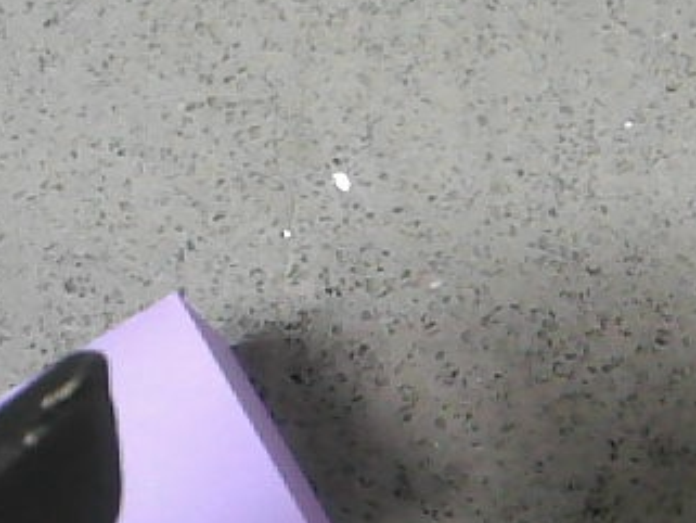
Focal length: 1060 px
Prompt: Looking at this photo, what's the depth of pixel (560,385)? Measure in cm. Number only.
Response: 28.1

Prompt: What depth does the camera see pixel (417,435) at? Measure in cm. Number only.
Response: 28.1

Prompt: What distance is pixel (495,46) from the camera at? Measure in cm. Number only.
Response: 30.8

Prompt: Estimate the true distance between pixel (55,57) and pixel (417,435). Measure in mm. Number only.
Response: 151

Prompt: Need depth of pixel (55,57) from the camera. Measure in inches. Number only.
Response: 12.5

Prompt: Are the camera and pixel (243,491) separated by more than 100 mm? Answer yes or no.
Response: Yes

